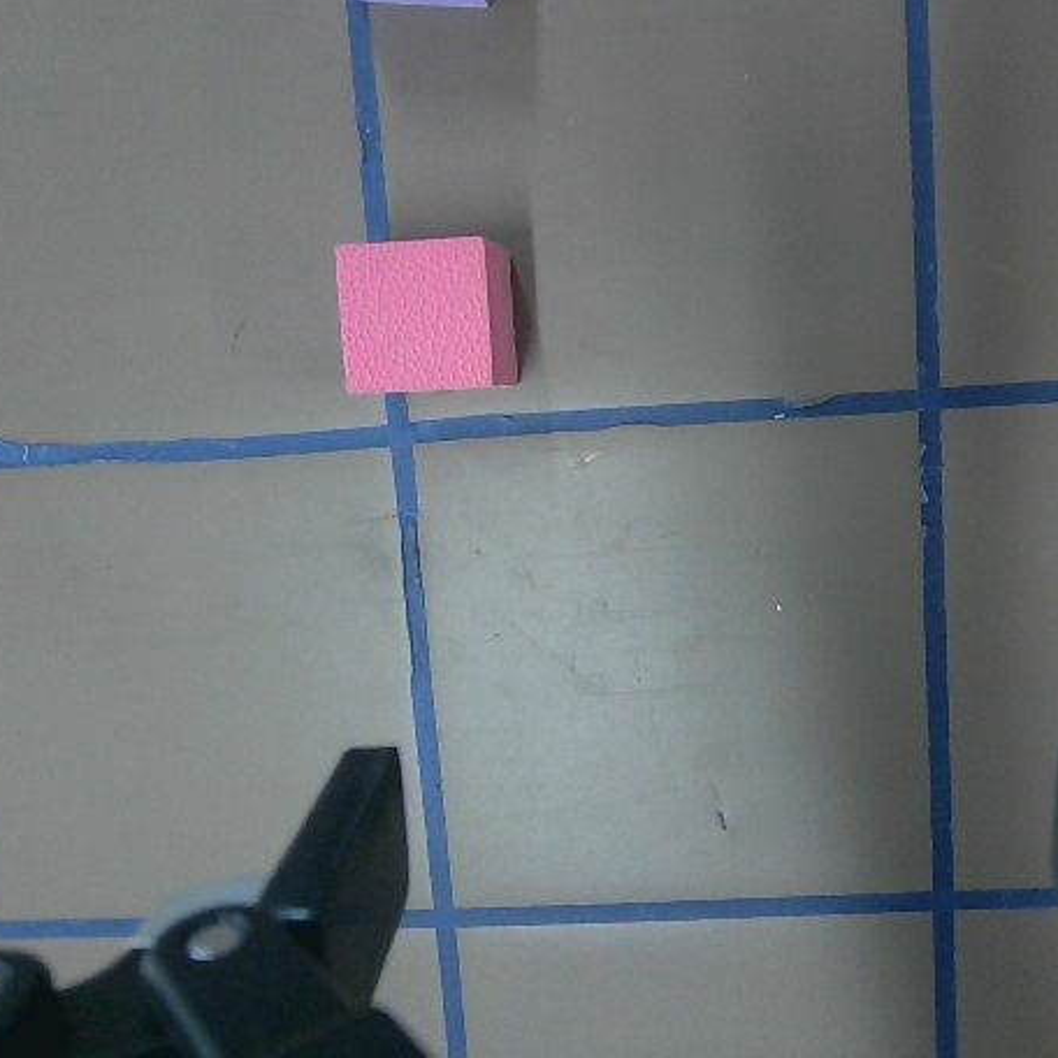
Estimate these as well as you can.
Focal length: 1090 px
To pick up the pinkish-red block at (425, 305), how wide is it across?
7.0 cm
